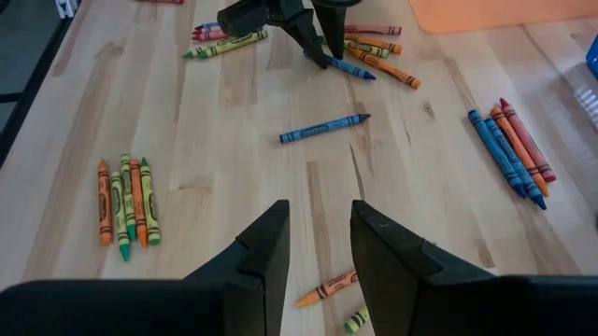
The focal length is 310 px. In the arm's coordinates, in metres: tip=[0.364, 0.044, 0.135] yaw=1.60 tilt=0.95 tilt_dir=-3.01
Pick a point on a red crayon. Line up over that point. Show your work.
Red crayon: at (514, 119)
Spot straight below the gripper: (337, 291)
Gap right in the picture ≈ 0.171 m
Gap up in the picture ≈ 0.143 m
Picture right, in the arm's axes = (cos(yaw), sin(yaw)) = (cos(1.60), sin(1.60)) = (-0.029, 1.000)
Picture up, in the arm's axes = (-sin(yaw), cos(yaw)) = (-1.000, -0.029)
Move = gap right × picture right + gap up × picture up = 0.171 × (-0.029, 1.000) + 0.143 × (-1.000, -0.029) = (-0.148, 0.167) m
Target = tip + move = (0.364, 0.044) + (-0.148, 0.167) = (0.216, 0.211) m
Distance to move = √((-0.148)² + 0.167²) = 0.223 m
Lined up already (within 0.02 m)? 0.223 ≥ 0.02, so no
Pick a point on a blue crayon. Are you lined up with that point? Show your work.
Blue crayon: at (516, 183)
Spot straight below the gripper: (337, 291)
Gap right in the picture ≈ 0.151 m
Gap up in the picture ≈ 0.080 m
Picture right, in the arm's axes = (cos(yaw), sin(yaw)) = (cos(1.60), sin(1.60)) = (-0.029, 1.000)
Picture up, in the arm's axes = (-sin(yaw), cos(yaw)) = (-1.000, -0.029)
Move = gap right × picture right + gap up × picture up = 0.151 × (-0.029, 1.000) + 0.080 × (-1.000, -0.029) = (-0.084, 0.149) m
Target = tip + move = (0.364, 0.044) + (-0.084, 0.149) = (0.280, 0.193) m
Distance to move = √((-0.084)² + 0.149²) = 0.171 m
Lined up (within 0.02 m)? 0.171 ≥ 0.02, so no
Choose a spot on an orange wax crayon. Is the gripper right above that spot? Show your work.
Orange wax crayon: at (103, 168)
Spot straight below the gripper: (337, 291)
Gap right in the picture ≈ -0.219 m
Gap up in the picture ≈ 0.114 m
Picture right, in the arm's axes = (cos(yaw), sin(yaw)) = (cos(1.60), sin(1.60)) = (-0.029, 1.000)
Picture up, in the arm's axes = (-sin(yaw), cos(yaw)) = (-1.000, -0.029)
Move = gap right × picture right + gap up × picture up = -0.219 × (-0.029, 1.000) + 0.114 × (-1.000, -0.029) = (-0.108, -0.222) m
Target = tip + move = (0.364, 0.044) + (-0.108, -0.222) = (0.256, -0.178) m
Distance to move = √((-0.108)² + (-0.222)²) = 0.247 m
Lined up (within 0.02 m)? 0.247 ≥ 0.02, so no
